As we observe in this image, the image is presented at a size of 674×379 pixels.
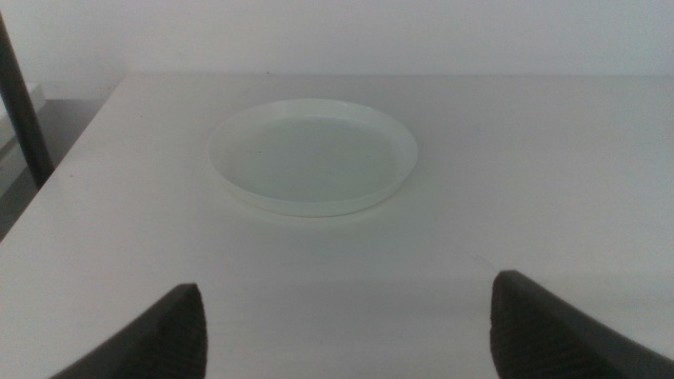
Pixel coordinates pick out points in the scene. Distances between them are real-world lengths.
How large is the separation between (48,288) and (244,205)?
14.1 centimetres

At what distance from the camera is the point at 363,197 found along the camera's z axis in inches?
14.09

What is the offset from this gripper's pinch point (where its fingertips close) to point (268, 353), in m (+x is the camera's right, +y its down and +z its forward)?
(-0.043, 0.061, 0.149)

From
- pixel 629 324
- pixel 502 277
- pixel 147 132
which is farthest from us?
pixel 147 132

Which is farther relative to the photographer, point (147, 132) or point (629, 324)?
point (147, 132)

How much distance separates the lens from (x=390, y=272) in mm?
322

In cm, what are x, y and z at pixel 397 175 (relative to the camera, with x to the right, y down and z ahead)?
(5.2, -1.2, 40.6)

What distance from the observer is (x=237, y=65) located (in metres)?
0.599

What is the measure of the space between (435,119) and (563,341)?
44.5 centimetres

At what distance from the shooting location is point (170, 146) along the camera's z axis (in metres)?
0.447

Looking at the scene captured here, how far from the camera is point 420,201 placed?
389 mm

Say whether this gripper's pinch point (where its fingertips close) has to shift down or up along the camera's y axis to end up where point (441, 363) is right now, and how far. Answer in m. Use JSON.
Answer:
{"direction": "down", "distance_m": 0.066}

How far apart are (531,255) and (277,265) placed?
178mm

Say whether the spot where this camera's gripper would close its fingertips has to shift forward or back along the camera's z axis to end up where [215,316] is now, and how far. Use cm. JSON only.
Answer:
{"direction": "forward", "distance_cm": 16.8}

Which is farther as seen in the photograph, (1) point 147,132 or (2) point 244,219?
(1) point 147,132

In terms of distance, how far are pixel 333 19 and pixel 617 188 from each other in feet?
1.180

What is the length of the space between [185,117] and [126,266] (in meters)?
0.224

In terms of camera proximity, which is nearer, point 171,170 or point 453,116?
point 171,170

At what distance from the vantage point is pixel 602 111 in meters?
0.541

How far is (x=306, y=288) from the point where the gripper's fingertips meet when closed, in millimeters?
193

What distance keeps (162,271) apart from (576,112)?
18.29 inches

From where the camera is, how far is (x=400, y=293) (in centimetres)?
30.7

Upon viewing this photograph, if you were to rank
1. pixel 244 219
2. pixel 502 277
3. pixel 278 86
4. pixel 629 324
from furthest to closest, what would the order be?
pixel 278 86 → pixel 244 219 → pixel 629 324 → pixel 502 277

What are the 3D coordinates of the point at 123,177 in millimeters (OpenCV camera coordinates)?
(-179, -10, 404)

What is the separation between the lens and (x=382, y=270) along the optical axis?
32.4 centimetres

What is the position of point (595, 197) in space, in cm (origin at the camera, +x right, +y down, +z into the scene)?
(21.3, 0.6, 39.5)

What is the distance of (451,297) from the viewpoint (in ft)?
1.002
